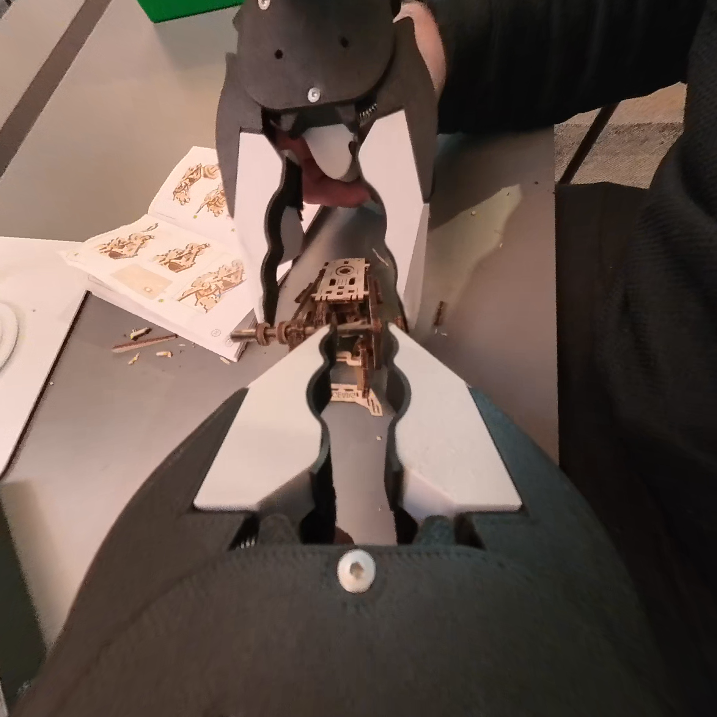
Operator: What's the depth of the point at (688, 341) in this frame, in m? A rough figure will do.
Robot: 0.14 metres
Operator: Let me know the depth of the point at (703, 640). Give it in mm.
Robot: 144 millimetres
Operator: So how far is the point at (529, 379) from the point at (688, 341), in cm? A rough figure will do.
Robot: 8 centimetres
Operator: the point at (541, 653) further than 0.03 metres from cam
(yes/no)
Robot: yes
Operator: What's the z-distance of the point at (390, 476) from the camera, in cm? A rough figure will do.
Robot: 8 centimetres
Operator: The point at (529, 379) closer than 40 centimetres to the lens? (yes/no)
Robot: yes
